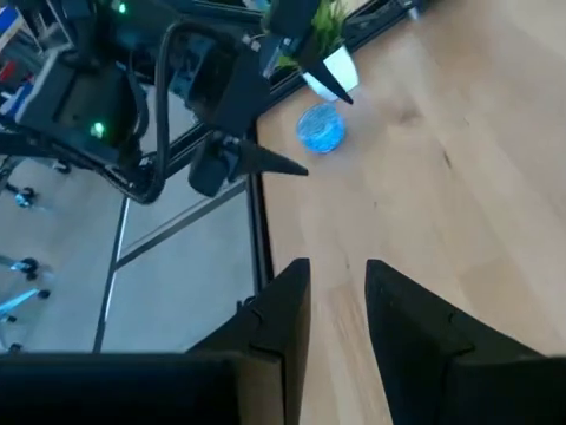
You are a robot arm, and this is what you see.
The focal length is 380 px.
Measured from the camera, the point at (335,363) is 36 centimetres away.
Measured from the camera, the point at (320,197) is 48 centimetres away.
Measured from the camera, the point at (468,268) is 33 centimetres away.
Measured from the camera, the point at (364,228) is 42 centimetres away.
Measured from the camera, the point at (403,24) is 56 centimetres away.
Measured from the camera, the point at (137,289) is 217 centimetres away.
